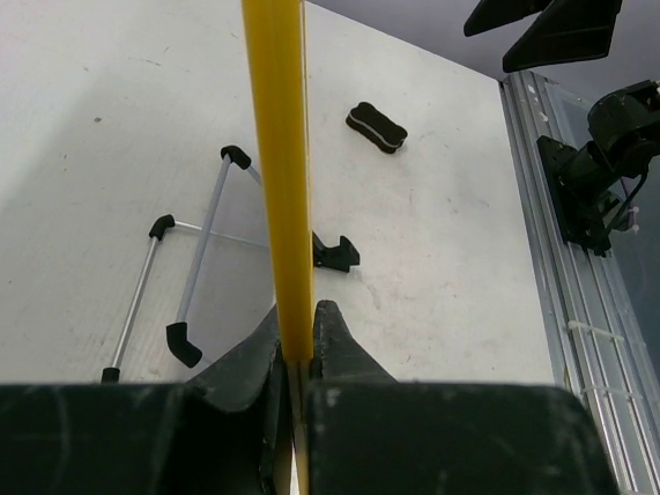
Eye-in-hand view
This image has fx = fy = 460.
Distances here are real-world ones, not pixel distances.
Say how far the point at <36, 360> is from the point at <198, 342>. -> Approximately 10.3 centimetres
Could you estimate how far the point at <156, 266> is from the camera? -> Approximately 35.6 centimetres
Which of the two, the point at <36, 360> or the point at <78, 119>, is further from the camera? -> The point at <78, 119>
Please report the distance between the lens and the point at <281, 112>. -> Approximately 6.3 centimetres
